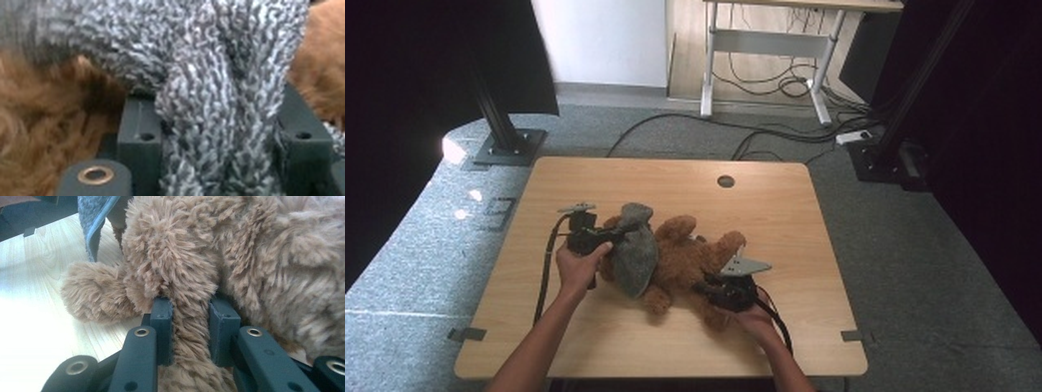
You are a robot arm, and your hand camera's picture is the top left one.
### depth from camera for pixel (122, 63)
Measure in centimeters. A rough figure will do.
Maybe 10 cm.

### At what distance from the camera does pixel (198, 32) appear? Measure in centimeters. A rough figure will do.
Pixel (198, 32) sits about 9 cm away.

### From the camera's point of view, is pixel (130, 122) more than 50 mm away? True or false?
True

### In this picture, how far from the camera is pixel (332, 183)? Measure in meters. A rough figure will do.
Estimated at 0.08 m.

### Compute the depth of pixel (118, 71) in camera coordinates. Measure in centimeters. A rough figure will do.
Approximately 10 cm.

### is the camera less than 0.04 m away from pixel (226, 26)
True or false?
False

